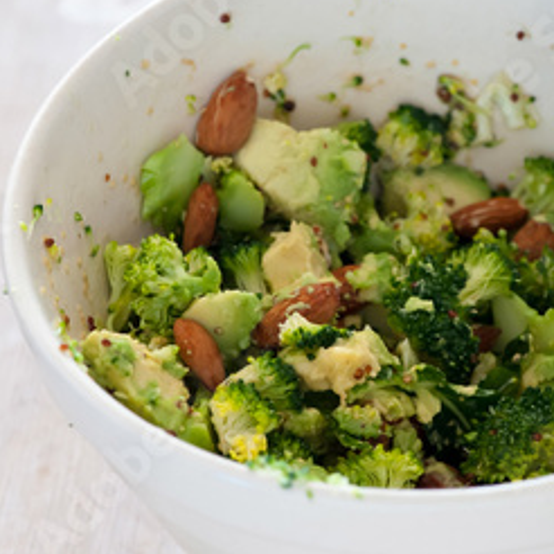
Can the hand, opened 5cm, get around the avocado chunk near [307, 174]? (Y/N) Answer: Y.
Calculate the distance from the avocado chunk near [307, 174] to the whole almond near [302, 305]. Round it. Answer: Around 5cm.
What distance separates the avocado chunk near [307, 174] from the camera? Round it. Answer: Around 55cm.
